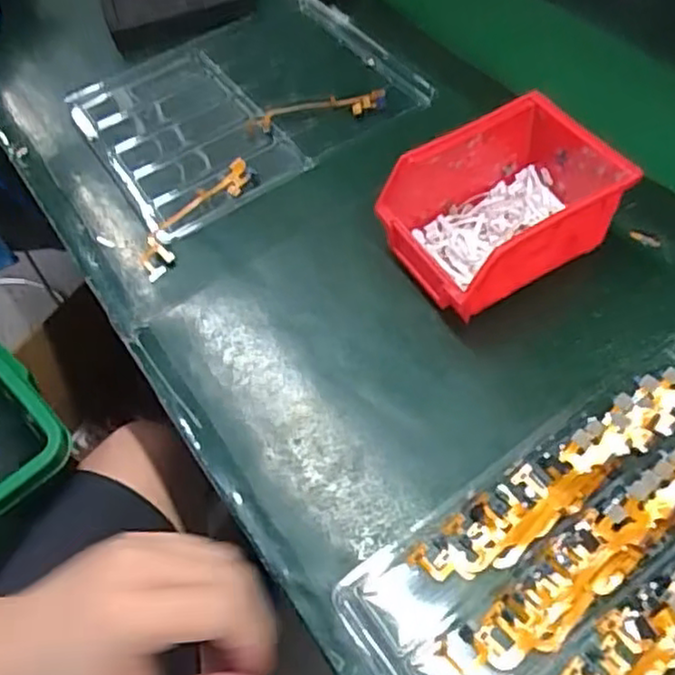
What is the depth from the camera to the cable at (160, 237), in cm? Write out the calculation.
Edges: (142, 267), (247, 163)
Real span parallel to the image plane ≈ 11.7 cm
Span in pixels = sqrt((247 - 142)^2 + (267 - 163)^2) = 148 px
Focal length ≈ 700 px
Distance = focal length * real span / span in pixels = 700 * 11.7 / 148 = 55.3 cm
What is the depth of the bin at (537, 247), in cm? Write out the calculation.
Edges: (397, 261), (606, 143)
Real span parallel to the image plane ≈ 16.5 cm
Span in pixels = sqrt((606 - 397)^2 + (261 - 143)^2) = 240 px
Distance = focal length * real span / span in pixels = 700 * 16.5 / 240 = 48.1 cm
